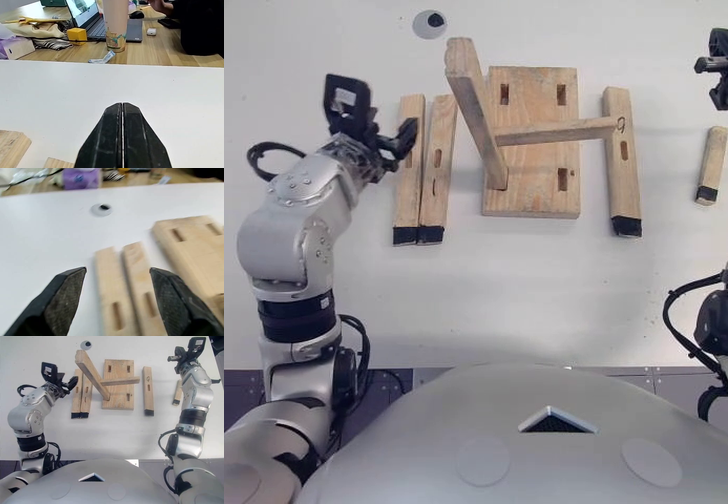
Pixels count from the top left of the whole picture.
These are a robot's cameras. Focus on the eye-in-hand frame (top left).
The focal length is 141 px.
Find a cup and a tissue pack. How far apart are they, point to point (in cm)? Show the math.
Cup: at (116, 13), depth ≈ 41.3 cm
Tissue pack: at (0, 48), depth ≈ 40.2 cm
Gap across the image ≈ 34.4 cm
Depth gap = 41.3 - 40.2 = 1.1 cm
Total distance = sqrt(gap across the image^2 + depth gap^2) = sqrt(34.4^2 + 1.1^2) = 34.4 cm
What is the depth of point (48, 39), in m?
0.507
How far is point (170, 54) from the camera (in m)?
0.474
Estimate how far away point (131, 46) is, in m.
0.522
